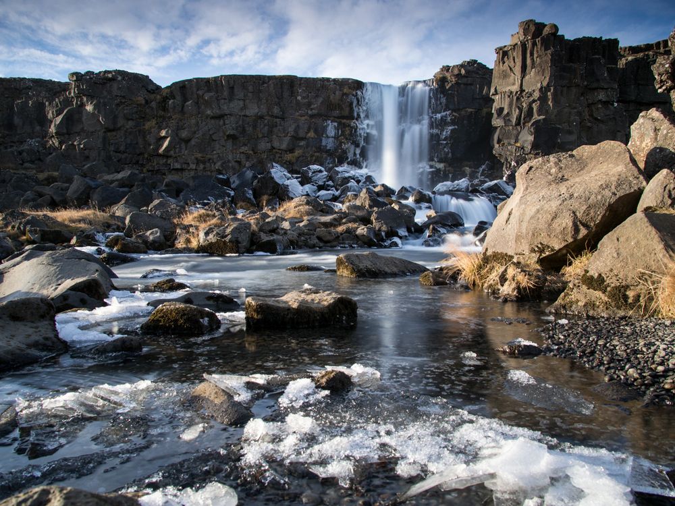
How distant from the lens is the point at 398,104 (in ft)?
172

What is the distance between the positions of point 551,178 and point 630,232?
3581 millimetres

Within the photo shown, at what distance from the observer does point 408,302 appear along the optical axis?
959 centimetres

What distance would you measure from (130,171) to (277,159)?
17.3 m

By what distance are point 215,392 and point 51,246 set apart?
13.7 meters

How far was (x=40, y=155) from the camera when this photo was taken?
5462cm

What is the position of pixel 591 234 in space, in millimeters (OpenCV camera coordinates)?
(4671, -341, 9430)

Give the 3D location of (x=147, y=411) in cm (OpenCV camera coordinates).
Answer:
(-154, 129, 417)

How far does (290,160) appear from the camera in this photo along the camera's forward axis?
174 feet

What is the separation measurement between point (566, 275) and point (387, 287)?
368 cm

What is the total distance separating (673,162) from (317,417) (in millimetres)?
9293

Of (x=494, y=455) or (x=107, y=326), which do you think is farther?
(x=107, y=326)

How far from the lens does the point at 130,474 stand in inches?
124

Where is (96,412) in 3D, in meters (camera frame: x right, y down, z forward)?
(-1.95, 1.29, 4.14)

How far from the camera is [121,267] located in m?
16.3

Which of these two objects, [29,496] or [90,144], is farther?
[90,144]

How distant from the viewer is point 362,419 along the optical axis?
4.02m

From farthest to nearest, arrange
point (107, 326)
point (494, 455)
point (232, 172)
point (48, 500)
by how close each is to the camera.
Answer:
point (232, 172)
point (107, 326)
point (494, 455)
point (48, 500)

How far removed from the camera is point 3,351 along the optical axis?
5.41 metres

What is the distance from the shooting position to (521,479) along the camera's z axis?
304cm

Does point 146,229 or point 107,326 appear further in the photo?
point 146,229

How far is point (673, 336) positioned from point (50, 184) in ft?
160

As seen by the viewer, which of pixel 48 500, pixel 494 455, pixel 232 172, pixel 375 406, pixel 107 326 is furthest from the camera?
pixel 232 172
